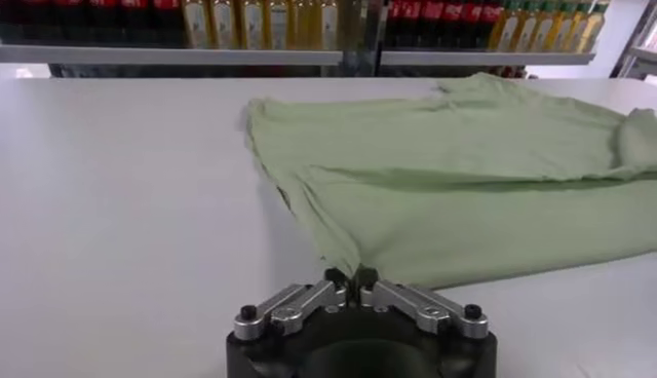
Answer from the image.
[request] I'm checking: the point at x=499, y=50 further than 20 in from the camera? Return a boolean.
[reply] true
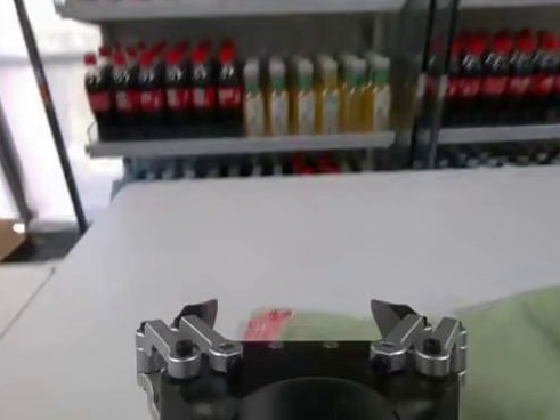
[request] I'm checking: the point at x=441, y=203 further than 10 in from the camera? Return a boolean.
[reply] true
